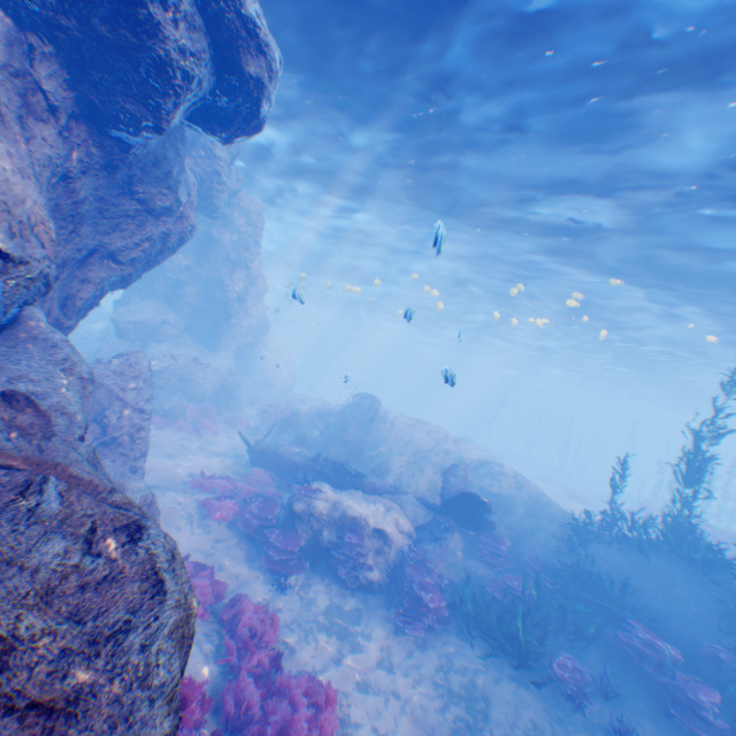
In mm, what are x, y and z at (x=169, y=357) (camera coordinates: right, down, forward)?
(-10107, -557, 18750)

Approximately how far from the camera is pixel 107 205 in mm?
7754

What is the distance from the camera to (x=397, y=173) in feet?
47.1

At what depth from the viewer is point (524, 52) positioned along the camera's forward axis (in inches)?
325

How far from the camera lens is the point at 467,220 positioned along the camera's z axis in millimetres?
16359

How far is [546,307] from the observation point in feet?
81.3

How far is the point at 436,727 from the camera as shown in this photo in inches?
295

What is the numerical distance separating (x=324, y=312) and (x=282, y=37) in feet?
156

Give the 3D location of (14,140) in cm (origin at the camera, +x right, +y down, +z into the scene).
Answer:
(-477, -307, 497)

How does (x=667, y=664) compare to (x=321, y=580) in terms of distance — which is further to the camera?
(x=321, y=580)

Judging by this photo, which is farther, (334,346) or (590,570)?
(334,346)

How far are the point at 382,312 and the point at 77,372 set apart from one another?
38.6 metres

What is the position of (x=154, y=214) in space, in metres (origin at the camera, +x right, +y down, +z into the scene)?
(-5.11, -3.68, 8.81)

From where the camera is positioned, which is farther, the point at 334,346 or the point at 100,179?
the point at 334,346

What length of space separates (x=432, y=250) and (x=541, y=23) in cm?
1323

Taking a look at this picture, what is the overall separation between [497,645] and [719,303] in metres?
18.3

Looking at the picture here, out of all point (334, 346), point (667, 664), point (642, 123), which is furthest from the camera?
point (334, 346)

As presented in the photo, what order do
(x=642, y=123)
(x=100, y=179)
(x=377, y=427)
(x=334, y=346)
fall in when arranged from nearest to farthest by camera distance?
(x=100, y=179)
(x=642, y=123)
(x=377, y=427)
(x=334, y=346)

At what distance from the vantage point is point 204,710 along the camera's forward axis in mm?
5074

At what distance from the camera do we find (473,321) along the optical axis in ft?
114

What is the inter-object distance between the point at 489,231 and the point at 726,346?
1769 centimetres

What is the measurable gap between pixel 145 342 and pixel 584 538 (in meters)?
21.5

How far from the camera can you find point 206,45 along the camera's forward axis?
6.08 metres
